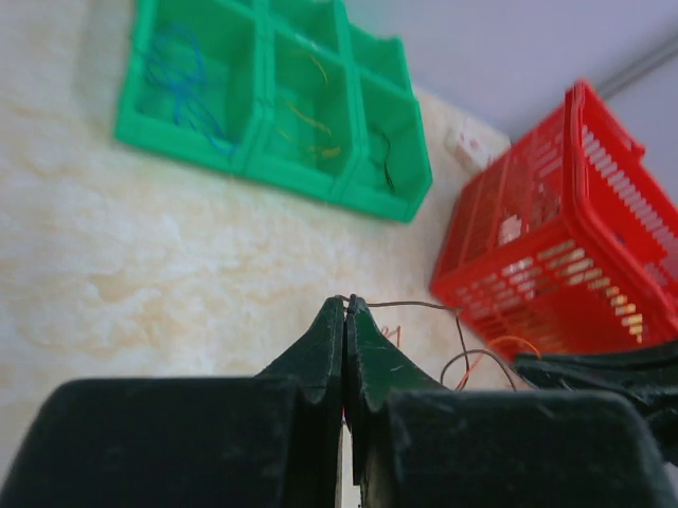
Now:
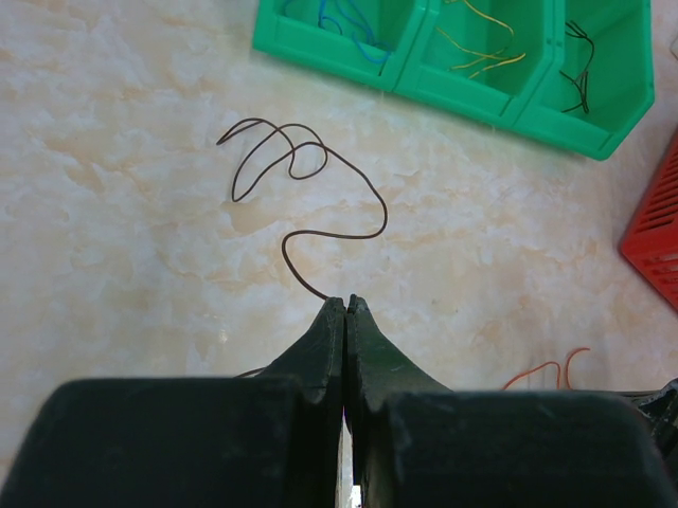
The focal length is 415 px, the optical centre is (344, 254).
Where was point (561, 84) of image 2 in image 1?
[371, 168]
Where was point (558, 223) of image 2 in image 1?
[383, 274]
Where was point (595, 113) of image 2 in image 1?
[399, 189]
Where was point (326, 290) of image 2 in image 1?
[195, 348]
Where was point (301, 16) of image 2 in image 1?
[156, 113]
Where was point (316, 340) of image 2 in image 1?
on the gripper
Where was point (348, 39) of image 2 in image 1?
[200, 135]
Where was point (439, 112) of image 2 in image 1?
[281, 191]
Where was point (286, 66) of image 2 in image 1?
[144, 154]
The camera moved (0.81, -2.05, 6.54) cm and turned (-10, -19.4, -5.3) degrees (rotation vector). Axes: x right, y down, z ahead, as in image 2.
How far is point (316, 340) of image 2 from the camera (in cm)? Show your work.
In image 1: it moves with the camera, so can't triangulate
Estimated depth ≈ 10.1 cm
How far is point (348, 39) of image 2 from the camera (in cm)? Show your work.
In image 1: (200, 135)
Lens distortion: small
With the camera's turn undone = (200, 135) rotated by (10, 19.4, 5.3) degrees = (356, 53)
Disparity in y = 53 - 39 = 14 px
Pixels from centre = 53 - 254 = -201 px
Depth = (focal length * move down - pixels from centre * move ahead) / disparity = (415 * (-2.05) - (-201) * 6.54) / 14 = (-850.75 - (-1314.54)) / 14 = 463.79 / 14 = 33.1 cm
